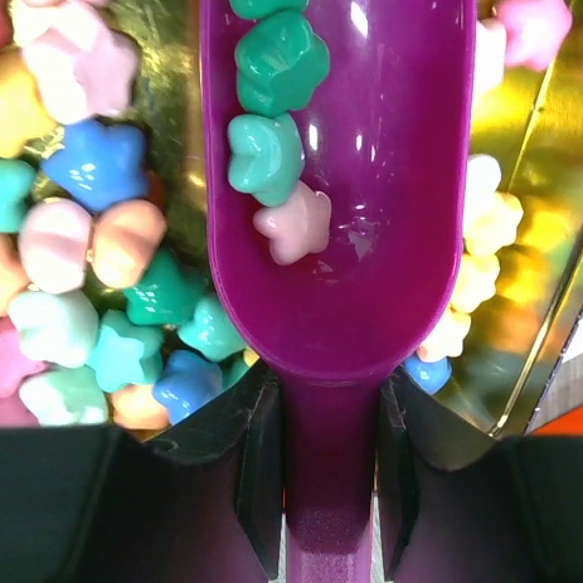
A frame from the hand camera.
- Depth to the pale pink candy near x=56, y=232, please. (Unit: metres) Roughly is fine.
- roughly 0.11 metres
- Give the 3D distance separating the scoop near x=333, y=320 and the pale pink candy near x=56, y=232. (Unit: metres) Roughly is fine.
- roughly 0.07 metres
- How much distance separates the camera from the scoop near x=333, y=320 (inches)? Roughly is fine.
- roughly 5 inches
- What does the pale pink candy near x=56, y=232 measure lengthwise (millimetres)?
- roughly 22 millimetres
